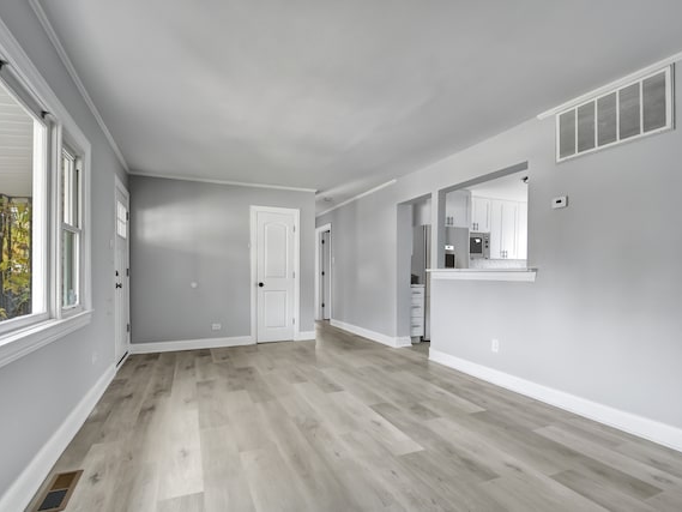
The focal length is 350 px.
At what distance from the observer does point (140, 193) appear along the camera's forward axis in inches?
194

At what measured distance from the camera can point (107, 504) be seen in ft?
5.61

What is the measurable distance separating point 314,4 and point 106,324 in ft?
10.8

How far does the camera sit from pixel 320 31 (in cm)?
206

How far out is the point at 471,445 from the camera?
233cm

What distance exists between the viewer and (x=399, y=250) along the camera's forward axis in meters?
5.30

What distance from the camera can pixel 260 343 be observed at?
5.49m

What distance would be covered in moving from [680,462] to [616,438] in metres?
0.33

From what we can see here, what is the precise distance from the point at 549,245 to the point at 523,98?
1252 mm

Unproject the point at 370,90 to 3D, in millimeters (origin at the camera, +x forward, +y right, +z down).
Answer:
(2732, 229, -1274)

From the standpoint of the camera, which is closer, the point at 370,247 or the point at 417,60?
the point at 417,60

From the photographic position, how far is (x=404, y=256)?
533 cm

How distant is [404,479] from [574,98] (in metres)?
3.05

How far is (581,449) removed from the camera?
231 cm

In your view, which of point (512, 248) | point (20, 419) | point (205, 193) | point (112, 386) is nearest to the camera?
point (20, 419)

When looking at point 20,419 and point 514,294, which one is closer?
point 20,419

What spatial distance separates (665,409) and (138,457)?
3.40 metres

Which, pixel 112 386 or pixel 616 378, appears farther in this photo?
pixel 112 386

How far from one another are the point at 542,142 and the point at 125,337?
526cm

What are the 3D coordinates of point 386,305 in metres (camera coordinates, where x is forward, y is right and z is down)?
(5.52, 0.70, 0.77)

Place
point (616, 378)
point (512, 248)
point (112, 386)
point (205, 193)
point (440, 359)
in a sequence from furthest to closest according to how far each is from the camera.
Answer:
point (512, 248) → point (205, 193) → point (440, 359) → point (112, 386) → point (616, 378)

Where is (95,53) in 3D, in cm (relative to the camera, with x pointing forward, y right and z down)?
(224, -158, -130)

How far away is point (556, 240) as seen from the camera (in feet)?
10.1
